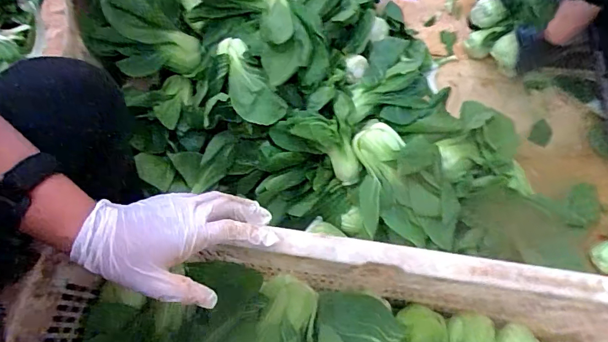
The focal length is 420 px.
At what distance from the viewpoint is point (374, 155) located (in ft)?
2.02

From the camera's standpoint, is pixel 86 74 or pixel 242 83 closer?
pixel 86 74

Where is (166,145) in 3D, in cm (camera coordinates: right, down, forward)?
(-21.9, -4.0, 66.2)

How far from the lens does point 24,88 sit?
416 mm

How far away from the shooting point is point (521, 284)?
0.38 meters

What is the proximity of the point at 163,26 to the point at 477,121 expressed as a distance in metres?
0.54

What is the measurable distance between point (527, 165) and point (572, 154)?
3.16 inches

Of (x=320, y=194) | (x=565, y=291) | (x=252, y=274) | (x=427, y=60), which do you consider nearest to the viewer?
(x=565, y=291)

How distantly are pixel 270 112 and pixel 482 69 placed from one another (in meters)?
0.50

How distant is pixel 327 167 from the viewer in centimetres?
65.1

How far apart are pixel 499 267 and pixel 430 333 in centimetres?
18.6

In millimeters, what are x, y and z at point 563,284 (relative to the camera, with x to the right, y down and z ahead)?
(237, 103, 379)

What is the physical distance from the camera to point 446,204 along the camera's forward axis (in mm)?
568

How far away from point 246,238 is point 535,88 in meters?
0.73

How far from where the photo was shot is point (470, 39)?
0.86 metres

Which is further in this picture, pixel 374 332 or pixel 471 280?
pixel 374 332

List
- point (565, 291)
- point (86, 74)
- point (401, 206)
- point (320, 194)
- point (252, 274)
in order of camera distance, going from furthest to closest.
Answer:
point (320, 194) > point (401, 206) > point (252, 274) > point (86, 74) > point (565, 291)

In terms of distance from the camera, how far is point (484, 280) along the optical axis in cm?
38.1

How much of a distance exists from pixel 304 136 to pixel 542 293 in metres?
0.34

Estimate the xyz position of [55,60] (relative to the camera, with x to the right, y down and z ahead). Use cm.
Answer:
(-24.4, -10.8, 40.8)

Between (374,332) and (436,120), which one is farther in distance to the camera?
(436,120)

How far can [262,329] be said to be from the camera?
46.5 centimetres

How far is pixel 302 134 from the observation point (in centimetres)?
59.0
